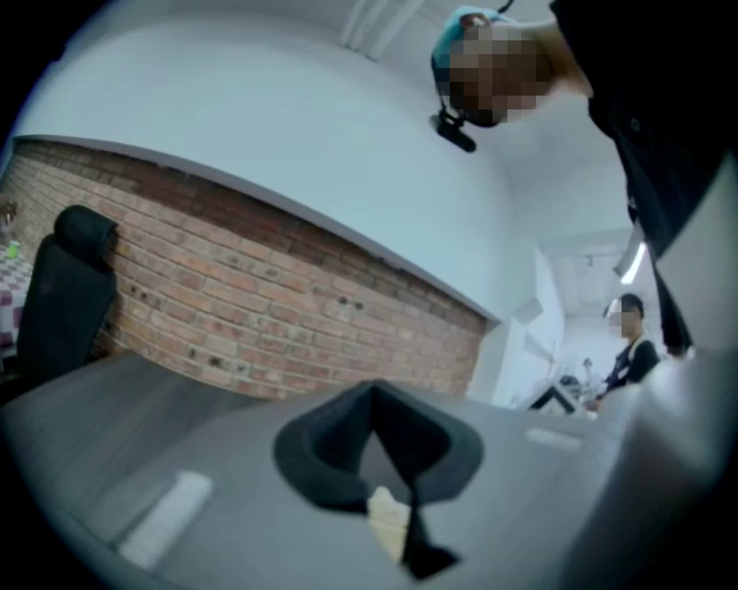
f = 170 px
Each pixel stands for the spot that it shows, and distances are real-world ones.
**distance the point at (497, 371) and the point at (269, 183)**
Close to 152.5 centimeters.

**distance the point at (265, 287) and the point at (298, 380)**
Close to 35.0 centimeters.

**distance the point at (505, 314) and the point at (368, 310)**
Close to 102.1 centimeters.

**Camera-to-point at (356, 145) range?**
Estimated at 54.2 centimeters.

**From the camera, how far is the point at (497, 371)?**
96.1 centimeters from the camera.

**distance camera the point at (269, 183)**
Maybe 41.0 centimeters.

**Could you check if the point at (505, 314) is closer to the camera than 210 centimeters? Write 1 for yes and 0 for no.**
1

